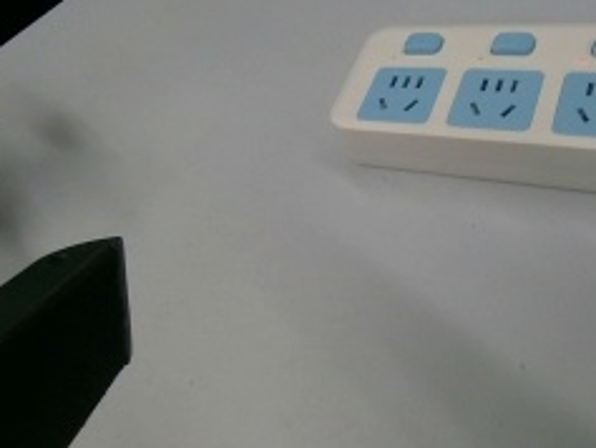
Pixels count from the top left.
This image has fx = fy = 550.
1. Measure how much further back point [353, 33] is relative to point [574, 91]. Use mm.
118 mm
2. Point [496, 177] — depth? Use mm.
228 mm
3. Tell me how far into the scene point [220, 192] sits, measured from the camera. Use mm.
295 mm
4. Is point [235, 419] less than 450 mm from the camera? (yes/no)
Yes
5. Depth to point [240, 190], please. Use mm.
290 mm
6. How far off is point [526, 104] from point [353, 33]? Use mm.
143 mm
